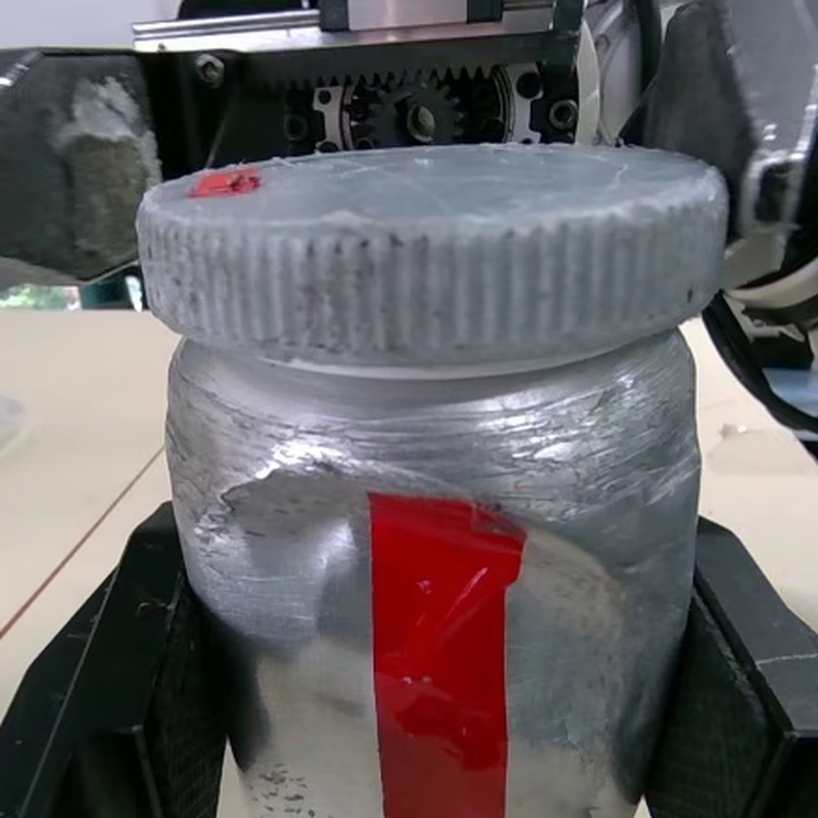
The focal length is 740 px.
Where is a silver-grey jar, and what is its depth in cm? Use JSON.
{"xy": [309, 619], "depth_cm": 6.2}
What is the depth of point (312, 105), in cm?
9.9
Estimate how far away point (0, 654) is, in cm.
29.2
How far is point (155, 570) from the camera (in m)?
0.072
